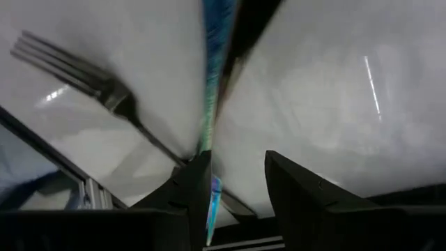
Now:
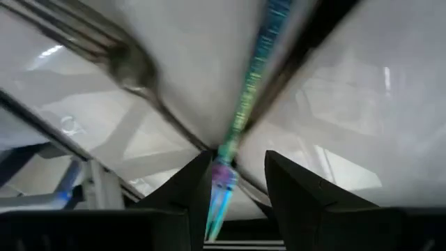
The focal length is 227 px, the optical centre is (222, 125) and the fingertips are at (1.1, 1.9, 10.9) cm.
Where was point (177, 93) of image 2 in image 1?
[154, 118]
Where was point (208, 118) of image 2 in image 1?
[181, 137]
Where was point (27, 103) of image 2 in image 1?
[44, 136]
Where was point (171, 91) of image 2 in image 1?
[149, 117]
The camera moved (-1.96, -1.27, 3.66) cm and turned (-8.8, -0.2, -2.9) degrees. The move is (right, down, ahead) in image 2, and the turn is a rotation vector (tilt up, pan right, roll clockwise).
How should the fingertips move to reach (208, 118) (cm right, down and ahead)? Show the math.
Match in image 1: (181, 137)
Lens distortion: small
Without the rotation = (181, 137) rotated by (8.8, 0.2, 2.9) degrees = (182, 100)
Parallax in x = 182 − 208 = -26 px
Pixels from centre = 182 − 222 = -40 px
Depth = (focal length × move right − pixels from centre × move ahead) / parallax = (227 × (-1.96) − (-40) × 3.66) / (-26) = (-444.92 − (-146.4)) / (-26) = -298.52 / (-26) = 11.5 cm
Right of the camera = (x − centre x) × depth / focal length = (208 − 222) × 11.5 / 227 = -0.7 cm
Down from the camera = (y − centre y) × depth / focal length = (118 − 125) × 11.5 / 227 = -0.4 cm
Offset = (right, down, depth) − fingertips = (-0.7, -0.4, 11.5) − (1.1, 1.9, 10.9) = (-1.8, -2.3, 0.6) cm
Would closing now pinch that exact spot? no
